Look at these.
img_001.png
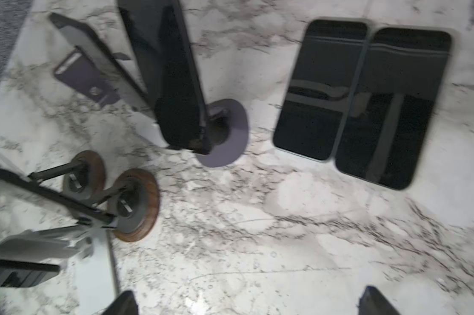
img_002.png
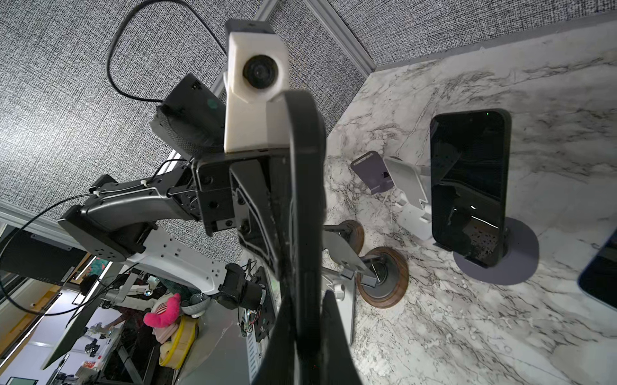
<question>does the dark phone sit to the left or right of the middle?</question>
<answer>Right.</answer>
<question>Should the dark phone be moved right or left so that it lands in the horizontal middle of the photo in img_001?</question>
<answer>Right.</answer>
